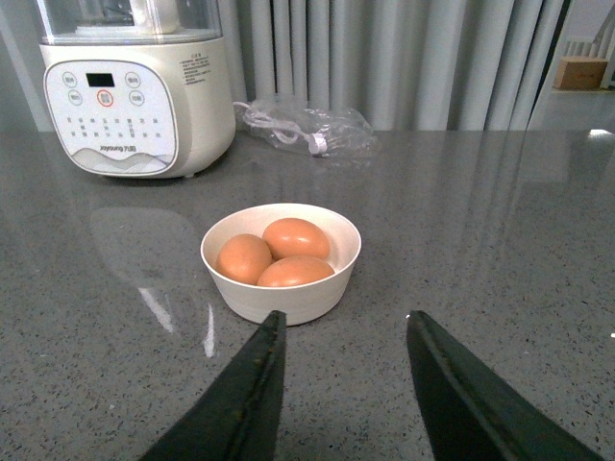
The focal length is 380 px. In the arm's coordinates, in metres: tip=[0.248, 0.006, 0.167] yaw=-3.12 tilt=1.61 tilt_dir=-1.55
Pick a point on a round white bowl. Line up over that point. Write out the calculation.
Round white bowl: pixel (284, 293)
Spot straight below the gripper: below the image
Offset right in the image ≈ -0.025 m
Offset up in the image ≈ 0.119 m
Image right, in the arm's axes = (cos(yaw), sin(yaw)) = (cos(-3.12), sin(-3.12)) = (-1.000, -0.022)
Image up, in the arm's axes = (-sin(yaw), cos(yaw)) = (0.022, -1.000)
Move = offset right × image right + offset up × image up = -0.025 × (-1.000, -0.022) + 0.119 × (0.022, -1.000) = (0.028, -0.118) m
Target = tip + move = (0.248, 0.006) + (0.028, -0.118) = (0.276, -0.112) m
Length of the move = √(0.028² + (-0.118)²) = 0.121 m
Lined up before the move (within 0.02 m)? 0.121 ≥ 0.02, so no
